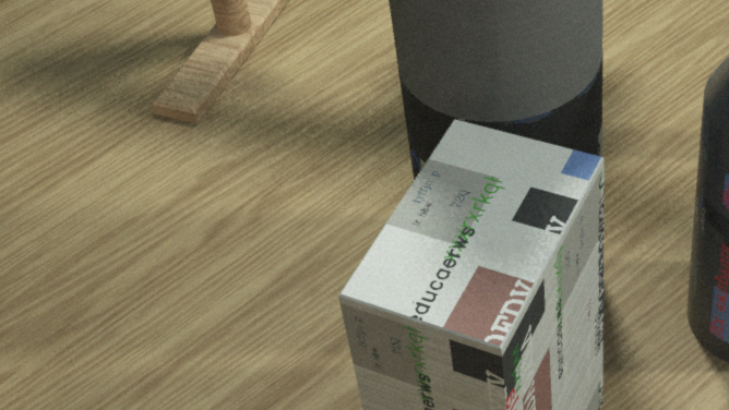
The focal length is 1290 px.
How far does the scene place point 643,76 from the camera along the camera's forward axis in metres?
0.761

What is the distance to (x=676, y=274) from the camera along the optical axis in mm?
657

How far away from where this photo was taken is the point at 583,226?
490mm

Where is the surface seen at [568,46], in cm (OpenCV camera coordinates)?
(8.0, -6.2, 50.7)

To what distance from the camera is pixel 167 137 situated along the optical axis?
2.550ft

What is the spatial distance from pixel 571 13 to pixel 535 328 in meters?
0.123

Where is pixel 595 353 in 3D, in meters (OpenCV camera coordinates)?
(0.101, 0.065, 0.567)

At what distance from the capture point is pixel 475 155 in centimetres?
50.0

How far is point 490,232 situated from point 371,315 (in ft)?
0.176

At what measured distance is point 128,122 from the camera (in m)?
0.792

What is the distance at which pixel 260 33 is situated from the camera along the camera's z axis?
0.827 metres

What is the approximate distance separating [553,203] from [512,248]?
26 mm

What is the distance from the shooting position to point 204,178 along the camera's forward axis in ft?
2.458

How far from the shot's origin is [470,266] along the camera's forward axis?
46.2cm

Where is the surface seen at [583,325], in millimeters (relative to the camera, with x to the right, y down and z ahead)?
(90, 50, 533)
